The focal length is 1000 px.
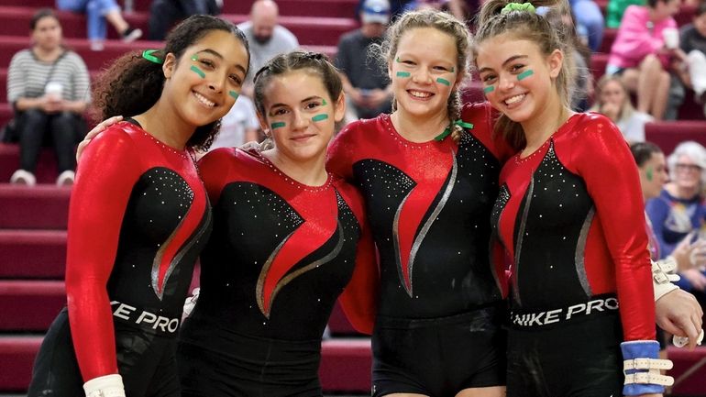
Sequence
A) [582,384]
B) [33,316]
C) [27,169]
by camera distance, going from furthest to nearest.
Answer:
[27,169] → [33,316] → [582,384]

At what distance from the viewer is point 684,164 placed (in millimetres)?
6051

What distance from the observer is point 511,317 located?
291 cm

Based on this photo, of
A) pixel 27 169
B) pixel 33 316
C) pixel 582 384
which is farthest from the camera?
pixel 27 169

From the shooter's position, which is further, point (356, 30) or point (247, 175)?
point (356, 30)

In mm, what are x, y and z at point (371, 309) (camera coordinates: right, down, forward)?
(61, 360, 3238)

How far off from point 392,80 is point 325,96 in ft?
0.82

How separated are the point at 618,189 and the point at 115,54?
5489 millimetres

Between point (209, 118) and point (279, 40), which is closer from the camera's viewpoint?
point (209, 118)

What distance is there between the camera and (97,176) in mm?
2559

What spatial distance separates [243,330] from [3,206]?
147 inches

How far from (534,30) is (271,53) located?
14.5 ft

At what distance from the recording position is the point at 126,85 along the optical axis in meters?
2.92

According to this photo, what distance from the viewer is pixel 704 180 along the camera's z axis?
607cm

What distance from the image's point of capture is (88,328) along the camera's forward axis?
249cm

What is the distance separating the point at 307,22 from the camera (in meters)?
8.18

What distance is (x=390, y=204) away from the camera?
9.95 ft

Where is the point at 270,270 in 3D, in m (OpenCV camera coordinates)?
(-0.24, 0.21, 2.89)

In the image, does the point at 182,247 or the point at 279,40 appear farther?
the point at 279,40

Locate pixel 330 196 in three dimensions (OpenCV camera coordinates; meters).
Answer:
(-0.07, -0.01, 3.01)

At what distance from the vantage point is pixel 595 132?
9.00 feet

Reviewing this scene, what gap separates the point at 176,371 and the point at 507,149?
120 centimetres

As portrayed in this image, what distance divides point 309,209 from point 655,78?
5.15 m
